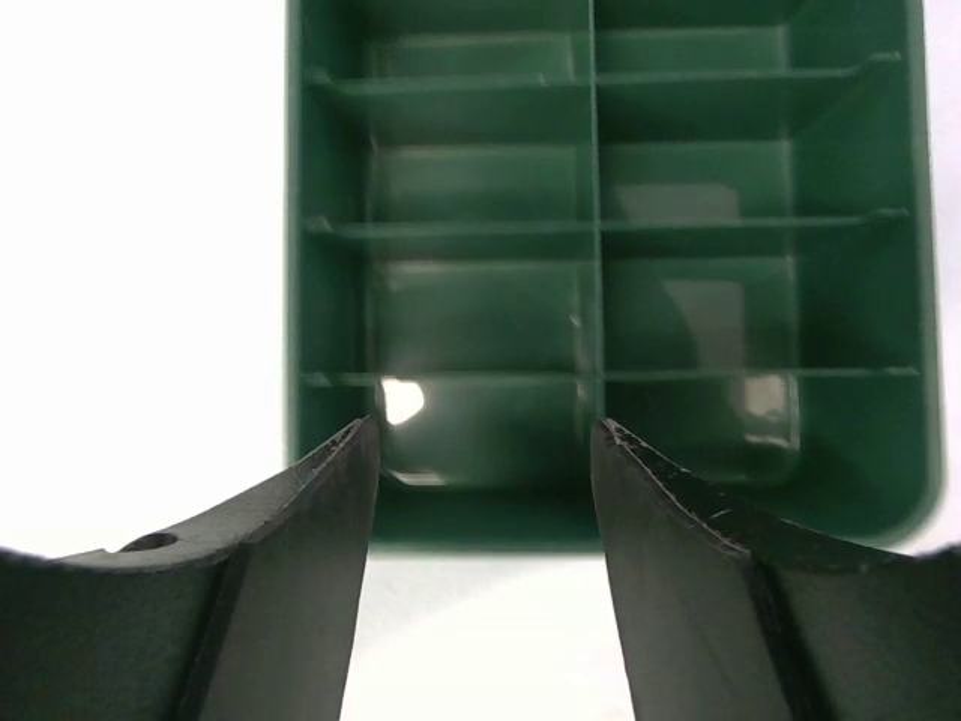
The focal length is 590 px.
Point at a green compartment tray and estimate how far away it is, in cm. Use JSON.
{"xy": [575, 211], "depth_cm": 30.0}
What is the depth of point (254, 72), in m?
0.314
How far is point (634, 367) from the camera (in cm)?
29.6
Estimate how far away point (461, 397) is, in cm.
29.9
